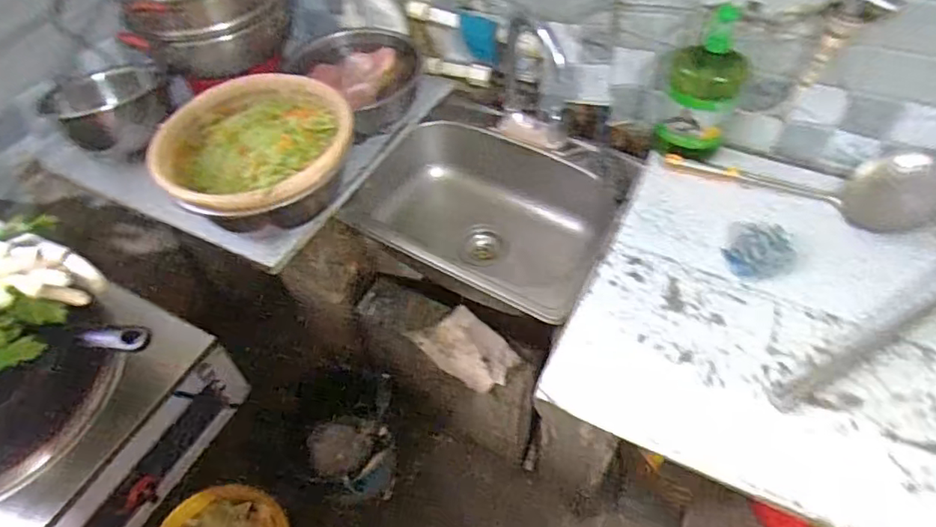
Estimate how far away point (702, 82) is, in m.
0.93
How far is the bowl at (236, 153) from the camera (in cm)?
98.3
